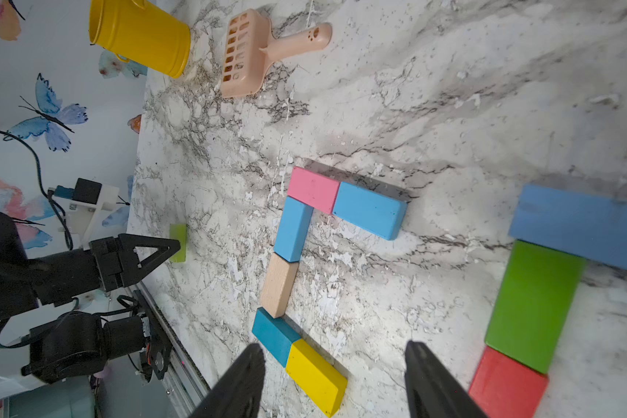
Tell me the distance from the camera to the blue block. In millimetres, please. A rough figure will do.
119 mm.

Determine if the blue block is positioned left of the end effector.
no

